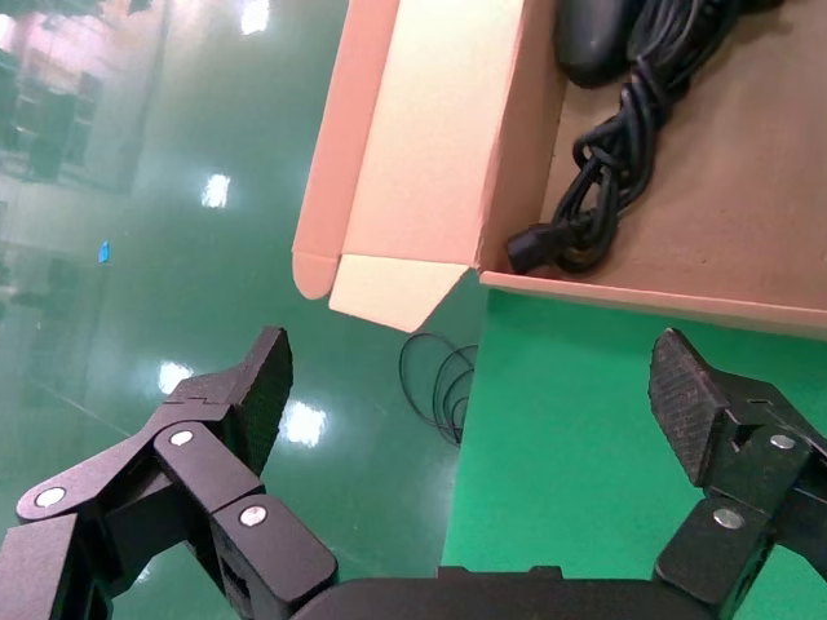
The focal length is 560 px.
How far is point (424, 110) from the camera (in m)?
0.409
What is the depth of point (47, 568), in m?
0.076
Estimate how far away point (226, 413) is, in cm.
11.5
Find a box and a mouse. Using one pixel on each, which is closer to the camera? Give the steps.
Box: pixel (792, 168), depth ≈ 26.9 cm
Mouse: pixel (592, 39), depth ≈ 31.5 cm
Comparison: 26.9 < 31.5
Closer: box
